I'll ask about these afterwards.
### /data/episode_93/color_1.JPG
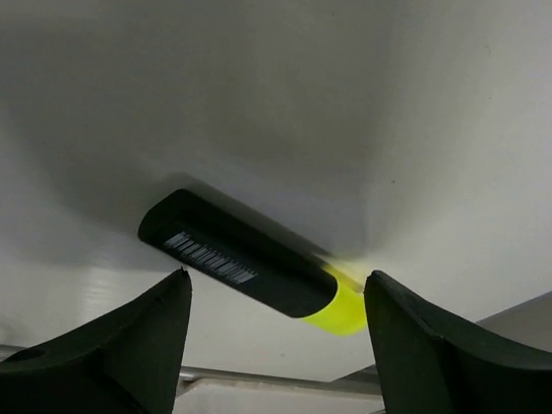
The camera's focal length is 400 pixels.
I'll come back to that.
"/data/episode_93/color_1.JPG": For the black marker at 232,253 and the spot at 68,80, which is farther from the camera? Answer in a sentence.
My answer is the black marker at 232,253.
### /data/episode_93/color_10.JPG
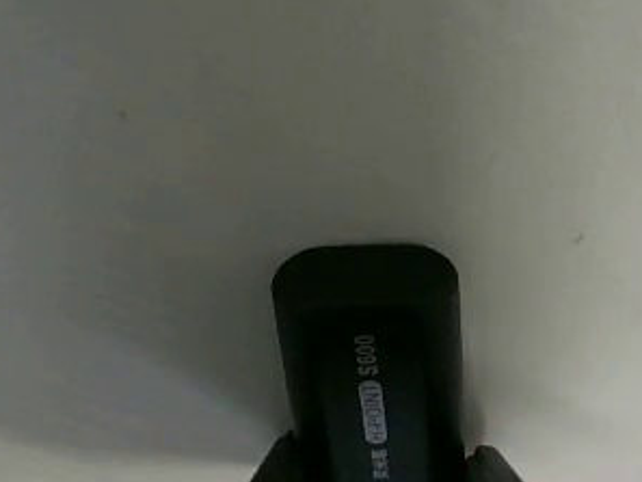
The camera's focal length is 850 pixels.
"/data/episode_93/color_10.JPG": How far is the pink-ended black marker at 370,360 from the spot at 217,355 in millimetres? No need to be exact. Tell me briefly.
Straight line: 26 millimeters.
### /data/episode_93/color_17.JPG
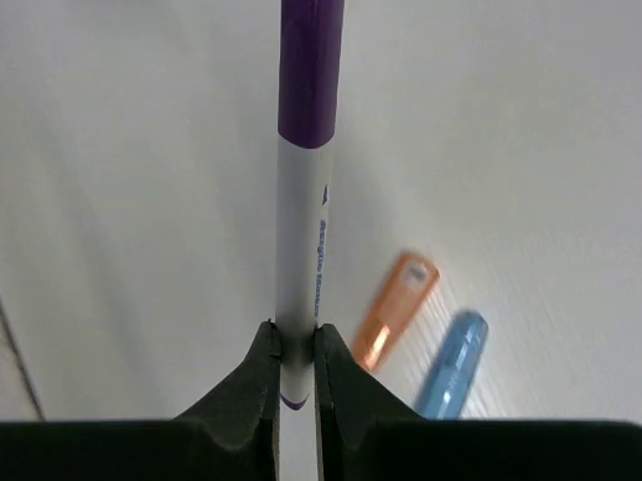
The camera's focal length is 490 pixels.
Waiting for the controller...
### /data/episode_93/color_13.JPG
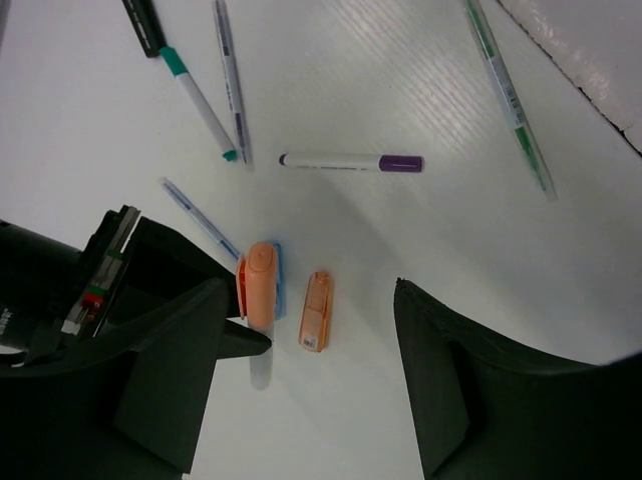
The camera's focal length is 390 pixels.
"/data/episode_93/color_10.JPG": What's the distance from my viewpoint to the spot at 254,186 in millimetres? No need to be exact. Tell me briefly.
Depth: 104 millimeters.
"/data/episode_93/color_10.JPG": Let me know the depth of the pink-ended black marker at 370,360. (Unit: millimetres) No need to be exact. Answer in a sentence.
I'd estimate 112 millimeters.
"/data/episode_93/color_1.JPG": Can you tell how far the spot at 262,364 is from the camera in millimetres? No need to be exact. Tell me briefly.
About 253 millimeters from the camera.
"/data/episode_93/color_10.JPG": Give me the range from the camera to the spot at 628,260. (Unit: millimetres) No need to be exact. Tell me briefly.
About 112 millimeters from the camera.
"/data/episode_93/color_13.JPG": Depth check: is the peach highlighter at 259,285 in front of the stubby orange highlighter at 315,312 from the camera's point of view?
Yes
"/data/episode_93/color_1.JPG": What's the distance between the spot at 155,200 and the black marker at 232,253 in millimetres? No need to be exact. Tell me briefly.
Best guess: 28 millimeters.
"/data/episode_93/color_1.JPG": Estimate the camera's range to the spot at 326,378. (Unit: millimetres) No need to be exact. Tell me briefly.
Close to 293 millimeters.
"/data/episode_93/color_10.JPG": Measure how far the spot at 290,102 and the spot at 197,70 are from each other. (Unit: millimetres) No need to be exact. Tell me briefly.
10 millimeters
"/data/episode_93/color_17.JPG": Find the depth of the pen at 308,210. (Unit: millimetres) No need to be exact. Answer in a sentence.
That's 120 millimeters.
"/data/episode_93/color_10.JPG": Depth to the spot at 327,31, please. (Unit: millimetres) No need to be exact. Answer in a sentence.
I'd estimate 89 millimeters.
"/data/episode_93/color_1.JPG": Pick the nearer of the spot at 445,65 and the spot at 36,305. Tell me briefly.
Looks like the spot at 445,65.
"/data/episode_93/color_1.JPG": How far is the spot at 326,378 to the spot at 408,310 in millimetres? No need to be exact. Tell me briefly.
Approximately 218 millimeters.
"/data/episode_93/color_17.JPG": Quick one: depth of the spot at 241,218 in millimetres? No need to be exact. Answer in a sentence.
I'd say 338 millimeters.
